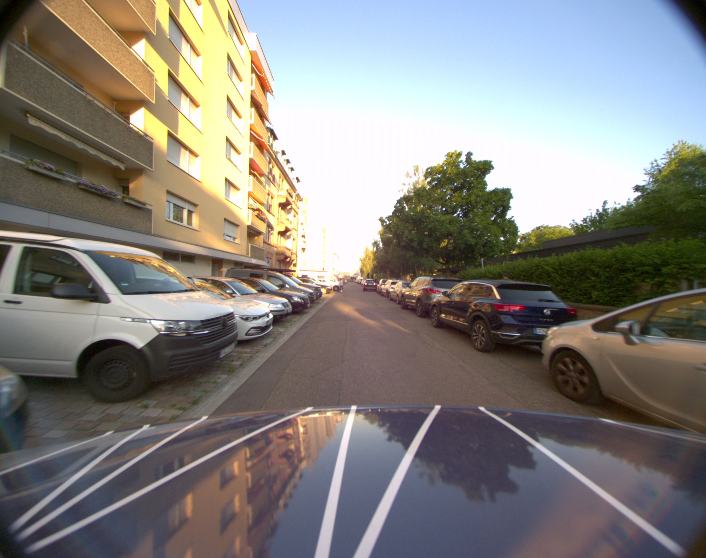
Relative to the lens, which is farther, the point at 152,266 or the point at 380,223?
the point at 380,223

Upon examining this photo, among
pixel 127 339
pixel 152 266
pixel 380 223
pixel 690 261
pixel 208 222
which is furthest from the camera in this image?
pixel 380 223

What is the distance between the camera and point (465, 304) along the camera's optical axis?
6044 millimetres

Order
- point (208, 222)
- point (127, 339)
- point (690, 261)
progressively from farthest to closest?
point (208, 222)
point (690, 261)
point (127, 339)

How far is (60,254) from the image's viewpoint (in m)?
3.08

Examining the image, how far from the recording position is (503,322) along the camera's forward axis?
4651 mm

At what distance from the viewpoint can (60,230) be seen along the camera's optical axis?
674 cm

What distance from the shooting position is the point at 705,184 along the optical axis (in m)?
7.98

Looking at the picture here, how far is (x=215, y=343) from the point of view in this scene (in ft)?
12.1

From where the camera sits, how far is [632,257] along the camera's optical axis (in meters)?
7.34

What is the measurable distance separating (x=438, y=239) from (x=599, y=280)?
11.8m

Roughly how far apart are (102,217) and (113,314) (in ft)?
26.3

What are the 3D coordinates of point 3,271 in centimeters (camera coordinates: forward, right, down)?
(293, -415, -12)

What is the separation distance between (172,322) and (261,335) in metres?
2.85

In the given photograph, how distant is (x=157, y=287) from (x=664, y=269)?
11326 mm

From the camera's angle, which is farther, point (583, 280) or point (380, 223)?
point (380, 223)

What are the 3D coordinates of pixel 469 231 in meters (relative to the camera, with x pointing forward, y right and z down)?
(17.75, 8.25, -3.61)

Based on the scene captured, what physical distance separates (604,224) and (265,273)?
5335 centimetres

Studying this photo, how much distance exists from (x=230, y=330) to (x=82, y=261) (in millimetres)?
2073

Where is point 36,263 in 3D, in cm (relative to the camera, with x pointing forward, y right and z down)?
(296, -379, -21)

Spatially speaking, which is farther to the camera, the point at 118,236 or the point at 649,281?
the point at 118,236

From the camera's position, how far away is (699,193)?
8525 mm

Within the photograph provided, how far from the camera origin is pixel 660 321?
2.37 metres
